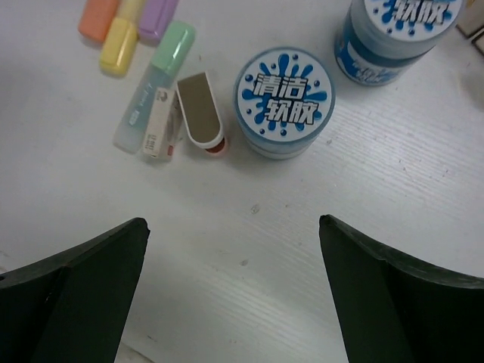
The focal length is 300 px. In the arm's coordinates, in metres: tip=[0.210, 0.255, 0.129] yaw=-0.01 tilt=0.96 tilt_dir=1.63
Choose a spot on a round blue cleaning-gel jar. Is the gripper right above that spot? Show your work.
Round blue cleaning-gel jar: pixel (284, 94)
Spot straight below the gripper: (249, 217)
Error right in the image ≈ 0.028 m
Error up in the image ≈ 0.077 m
Image right, in the arm's axes = (cos(yaw), sin(yaw)) = (cos(-0.01), sin(-0.01)) = (1.000, -0.010)
Image up, in the arm's axes = (-sin(yaw), cos(yaw)) = (0.010, 1.000)
Move = error right × image right + error up × image up = 0.028 × (1.000, -0.010) + 0.077 × (0.010, 1.000) = (0.029, 0.077) m
New position = tip + move = (0.210, 0.255) + (0.029, 0.077) = (0.239, 0.332) m
Distance to move = √(0.029² + 0.077²) = 0.082 m
Lined up (within 0.02 m)? 0.082 ≥ 0.02, so no
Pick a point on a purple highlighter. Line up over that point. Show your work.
Purple highlighter: pixel (159, 11)
Spot straight below the gripper: (249, 217)
Error right in the image ≈ -0.074 m
Error up in the image ≈ 0.173 m
Image right, in the arm's axes = (cos(yaw), sin(yaw)) = (cos(-0.01), sin(-0.01)) = (1.000, -0.010)
Image up, in the arm's axes = (-sin(yaw), cos(yaw)) = (0.010, 1.000)
Move = error right × image right + error up × image up = -0.074 × (1.000, -0.010) + 0.173 × (0.010, 1.000) = (-0.072, 0.174) m
New position = tip + move = (0.210, 0.255) + (-0.072, 0.174) = (0.138, 0.429) m
Distance to move = √((-0.072)² + 0.174²) = 0.188 m
Lined up before the move (within 0.02 m)? 0.188 ≥ 0.02, so no
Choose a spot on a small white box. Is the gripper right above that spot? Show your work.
Small white box: pixel (165, 117)
Spot straight below the gripper: (249, 217)
Error right in the image ≈ -0.063 m
Error up in the image ≈ 0.078 m
Image right, in the arm's axes = (cos(yaw), sin(yaw)) = (cos(-0.01), sin(-0.01)) = (1.000, -0.010)
Image up, in the arm's axes = (-sin(yaw), cos(yaw)) = (0.010, 1.000)
Move = error right × image right + error up × image up = -0.063 × (1.000, -0.010) + 0.078 × (0.010, 1.000) = (-0.062, 0.079) m
New position = tip + move = (0.210, 0.255) + (-0.062, 0.079) = (0.148, 0.334) m
Distance to move = √((-0.062)² + 0.079²) = 0.100 m
Lined up (within 0.02 m)? 0.100 ≥ 0.02, so no
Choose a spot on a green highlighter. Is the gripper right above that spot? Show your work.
Green highlighter: pixel (178, 38)
Spot straight below the gripper: (249, 217)
Error right in the image ≈ -0.056 m
Error up in the image ≈ 0.149 m
Image right, in the arm's axes = (cos(yaw), sin(yaw)) = (cos(-0.01), sin(-0.01)) = (1.000, -0.010)
Image up, in the arm's axes = (-sin(yaw), cos(yaw)) = (0.010, 1.000)
Move = error right × image right + error up × image up = -0.056 × (1.000, -0.010) + 0.149 × (0.010, 1.000) = (-0.055, 0.150) m
New position = tip + move = (0.210, 0.255) + (-0.055, 0.150) = (0.155, 0.405) m
Distance to move = √((-0.055)² + 0.150²) = 0.160 m
Lined up (within 0.02 m)? 0.160 ≥ 0.02, so no
